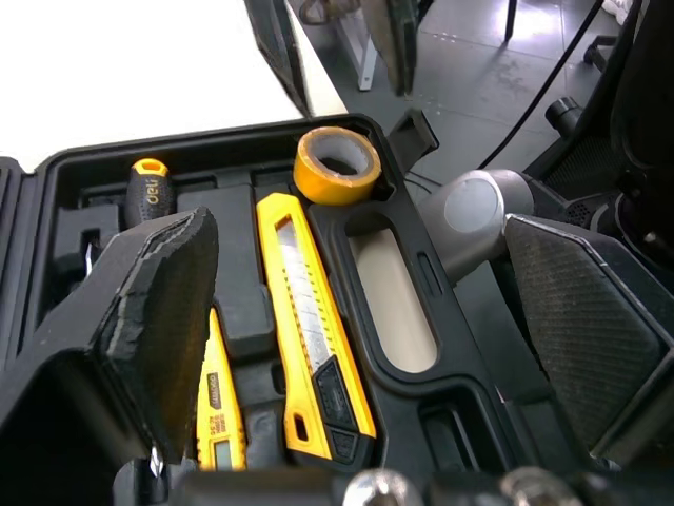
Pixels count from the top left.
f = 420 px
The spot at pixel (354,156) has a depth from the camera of 245 mm.
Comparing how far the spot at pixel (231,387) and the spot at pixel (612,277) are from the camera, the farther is the spot at pixel (231,387).
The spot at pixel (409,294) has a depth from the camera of 216 mm.
